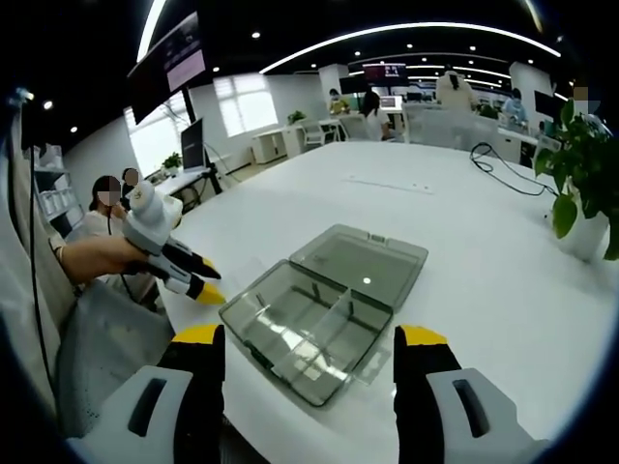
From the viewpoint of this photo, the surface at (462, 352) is 15 centimeters away.
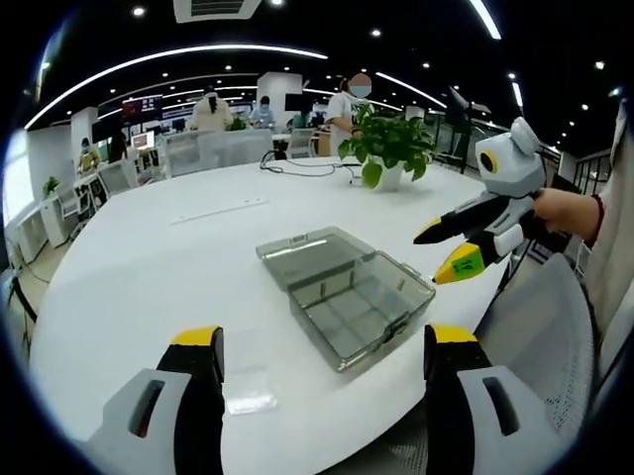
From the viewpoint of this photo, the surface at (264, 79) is 425 centimeters away.
